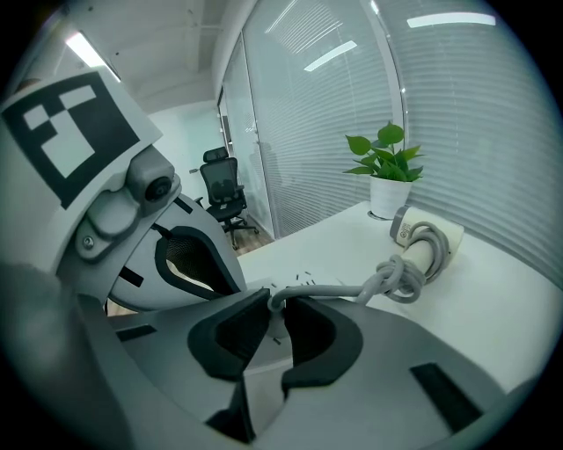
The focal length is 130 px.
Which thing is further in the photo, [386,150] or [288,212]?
[288,212]

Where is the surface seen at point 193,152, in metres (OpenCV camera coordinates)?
(-1.798, -1.447, 2.272)

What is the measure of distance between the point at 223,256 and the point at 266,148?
115.1 cm

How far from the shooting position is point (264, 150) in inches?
42.80

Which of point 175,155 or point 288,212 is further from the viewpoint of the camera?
point 175,155

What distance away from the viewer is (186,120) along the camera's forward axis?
6.493 feet

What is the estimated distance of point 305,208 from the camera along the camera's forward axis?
896 millimetres

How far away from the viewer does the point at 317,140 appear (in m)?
0.588

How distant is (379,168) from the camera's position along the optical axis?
0.845 feet

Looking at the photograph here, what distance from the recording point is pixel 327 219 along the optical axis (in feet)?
1.101

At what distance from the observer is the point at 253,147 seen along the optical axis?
1228mm

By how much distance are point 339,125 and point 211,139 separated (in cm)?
288.6

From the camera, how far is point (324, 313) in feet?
0.210

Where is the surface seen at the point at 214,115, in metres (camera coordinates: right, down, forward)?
(-1.417, -2.275, 2.191)

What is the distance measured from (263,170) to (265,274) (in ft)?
3.908

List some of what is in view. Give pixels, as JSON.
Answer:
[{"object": "white plug", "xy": [277, 324]}]

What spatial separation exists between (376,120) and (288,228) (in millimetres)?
1044

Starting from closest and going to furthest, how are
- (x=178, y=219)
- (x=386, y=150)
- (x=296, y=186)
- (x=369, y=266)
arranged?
(x=178, y=219), (x=369, y=266), (x=386, y=150), (x=296, y=186)
